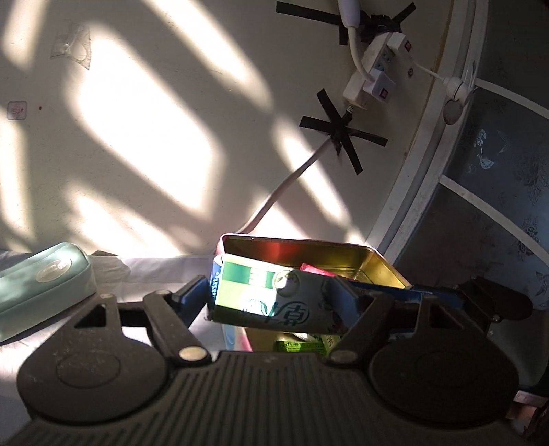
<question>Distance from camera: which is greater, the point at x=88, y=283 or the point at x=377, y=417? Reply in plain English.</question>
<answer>Out of the point at x=88, y=283 and the point at x=377, y=417, the one further from the camera is the point at x=88, y=283.</answer>
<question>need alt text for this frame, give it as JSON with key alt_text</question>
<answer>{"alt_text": "Wrist-camera view of a black robot gripper in front of an open bin by a sunlit white wall with black tape on it"}</answer>
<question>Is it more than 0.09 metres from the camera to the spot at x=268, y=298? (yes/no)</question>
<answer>Yes.</answer>
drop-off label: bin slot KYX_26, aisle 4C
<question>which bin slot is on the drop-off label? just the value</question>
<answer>KYX_26</answer>
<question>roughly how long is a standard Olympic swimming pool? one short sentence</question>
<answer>An Olympic swimming pool is 50 metres long.</answer>
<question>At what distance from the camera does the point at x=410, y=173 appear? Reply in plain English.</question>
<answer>From where the picture was taken, the point at x=410, y=173 is about 0.543 metres away.</answer>
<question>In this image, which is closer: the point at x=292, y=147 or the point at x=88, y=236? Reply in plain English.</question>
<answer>Depth-wise, of the point at x=292, y=147 and the point at x=88, y=236, the nearer is the point at x=88, y=236.</answer>
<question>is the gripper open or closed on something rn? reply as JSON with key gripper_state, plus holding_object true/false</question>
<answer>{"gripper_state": "closed", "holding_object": true}</answer>
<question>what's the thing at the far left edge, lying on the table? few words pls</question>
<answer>green rounded container</answer>
